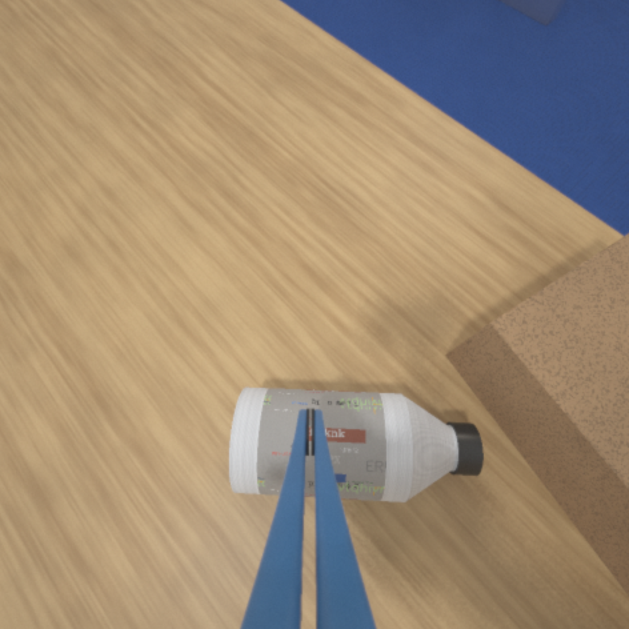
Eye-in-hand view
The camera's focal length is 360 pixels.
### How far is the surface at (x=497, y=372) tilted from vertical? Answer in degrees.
0 degrees

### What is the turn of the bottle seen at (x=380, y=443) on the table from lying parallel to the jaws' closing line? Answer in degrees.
2 degrees

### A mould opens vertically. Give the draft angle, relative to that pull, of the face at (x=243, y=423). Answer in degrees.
76 degrees

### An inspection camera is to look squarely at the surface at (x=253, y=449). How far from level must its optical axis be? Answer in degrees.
79 degrees

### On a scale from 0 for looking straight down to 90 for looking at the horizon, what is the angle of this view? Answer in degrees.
20 degrees

